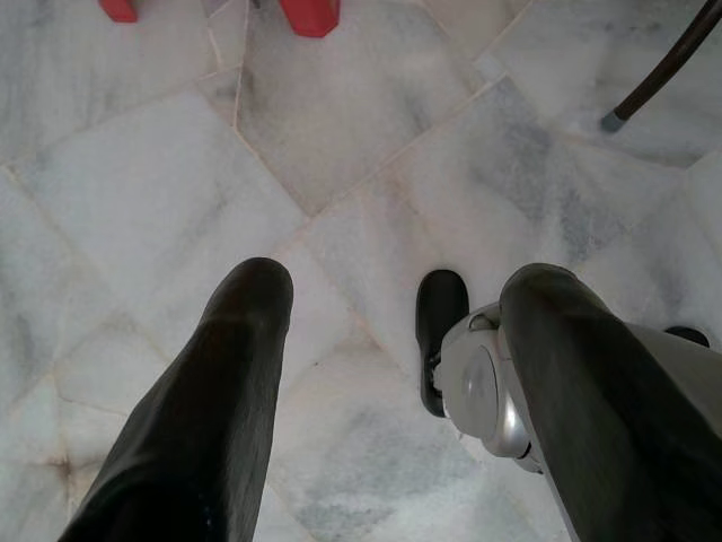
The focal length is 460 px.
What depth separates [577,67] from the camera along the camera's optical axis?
62.0 cm

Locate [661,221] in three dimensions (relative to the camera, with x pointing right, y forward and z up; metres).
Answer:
(0.401, 0.614, 0.066)

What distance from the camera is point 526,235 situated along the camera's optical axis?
2.054 feet

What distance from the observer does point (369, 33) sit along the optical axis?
637 mm

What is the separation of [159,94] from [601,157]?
625 mm

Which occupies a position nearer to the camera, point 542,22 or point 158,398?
point 158,398

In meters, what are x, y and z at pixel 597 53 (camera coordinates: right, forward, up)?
(0.317, 0.618, 0.295)

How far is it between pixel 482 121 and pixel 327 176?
0.741 ft

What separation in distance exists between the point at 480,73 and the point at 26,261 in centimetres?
70.6

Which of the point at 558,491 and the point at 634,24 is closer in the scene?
the point at 558,491

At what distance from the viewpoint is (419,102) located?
63.3 cm

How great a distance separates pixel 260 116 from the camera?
2.120 feet

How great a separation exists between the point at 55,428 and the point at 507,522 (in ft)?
2.158

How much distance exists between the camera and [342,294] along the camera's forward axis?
0.639 metres

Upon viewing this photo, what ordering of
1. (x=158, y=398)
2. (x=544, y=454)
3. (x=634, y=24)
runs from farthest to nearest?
(x=634, y=24) > (x=544, y=454) > (x=158, y=398)

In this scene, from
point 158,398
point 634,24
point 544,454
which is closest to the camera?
point 158,398

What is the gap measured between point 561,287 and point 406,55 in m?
0.623

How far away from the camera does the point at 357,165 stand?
63.9 centimetres

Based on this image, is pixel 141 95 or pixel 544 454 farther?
pixel 141 95

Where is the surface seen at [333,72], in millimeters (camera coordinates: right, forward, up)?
(-43, 640, 277)

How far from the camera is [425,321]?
0.607 meters

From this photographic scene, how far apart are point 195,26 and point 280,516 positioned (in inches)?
27.81

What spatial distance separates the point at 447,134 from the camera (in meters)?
0.632
